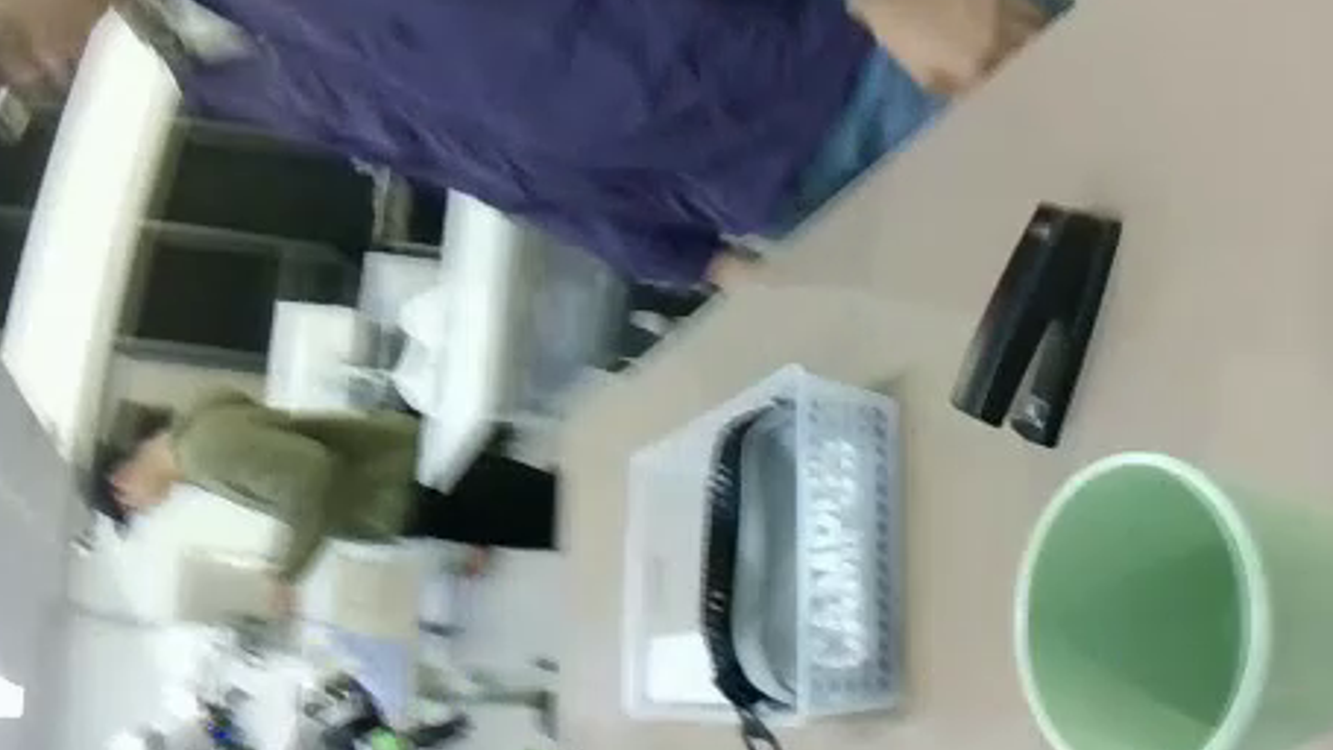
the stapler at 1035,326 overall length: 11.0 centimeters
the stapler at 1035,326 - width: 5.5 centimeters
